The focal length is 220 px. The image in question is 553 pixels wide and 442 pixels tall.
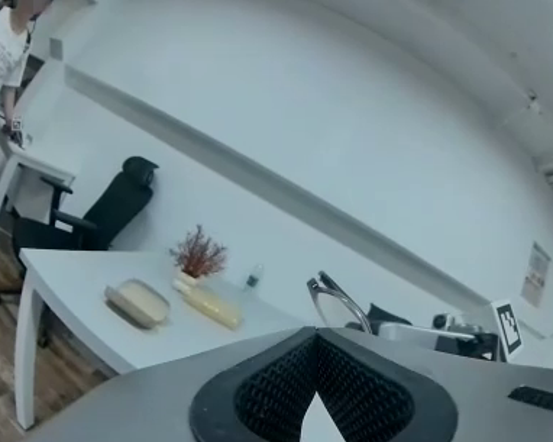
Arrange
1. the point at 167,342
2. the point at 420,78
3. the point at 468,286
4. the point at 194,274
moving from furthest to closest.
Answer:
the point at 420,78 → the point at 468,286 → the point at 194,274 → the point at 167,342

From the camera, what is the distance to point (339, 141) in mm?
1305

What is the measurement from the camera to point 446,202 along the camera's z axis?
1.25 m

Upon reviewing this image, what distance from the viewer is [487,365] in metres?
0.05

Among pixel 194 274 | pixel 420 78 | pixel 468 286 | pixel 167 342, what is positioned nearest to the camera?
pixel 167 342

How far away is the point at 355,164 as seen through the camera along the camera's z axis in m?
1.28

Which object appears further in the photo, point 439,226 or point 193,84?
point 193,84

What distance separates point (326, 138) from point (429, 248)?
3.256 feet

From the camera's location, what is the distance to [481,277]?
1.18 metres

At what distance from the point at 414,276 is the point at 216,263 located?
129.9 cm

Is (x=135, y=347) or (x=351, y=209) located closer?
(x=135, y=347)

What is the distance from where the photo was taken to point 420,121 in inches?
51.72

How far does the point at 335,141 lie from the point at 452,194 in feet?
3.07

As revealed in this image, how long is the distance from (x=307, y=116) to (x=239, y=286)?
45.83 inches

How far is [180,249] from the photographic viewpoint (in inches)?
34.36

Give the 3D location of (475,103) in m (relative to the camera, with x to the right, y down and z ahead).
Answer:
(1.733, -1.077, 1.330)

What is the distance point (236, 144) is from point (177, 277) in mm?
848

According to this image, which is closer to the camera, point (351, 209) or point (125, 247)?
point (351, 209)

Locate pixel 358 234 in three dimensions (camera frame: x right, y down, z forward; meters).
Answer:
(0.533, 0.086, 1.362)

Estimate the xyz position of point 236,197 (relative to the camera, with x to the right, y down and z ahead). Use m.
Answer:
(-0.258, -0.149, 1.417)

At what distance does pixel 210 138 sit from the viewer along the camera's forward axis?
52.32 inches

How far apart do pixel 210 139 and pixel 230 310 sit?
3.375ft

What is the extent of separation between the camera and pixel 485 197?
1242mm
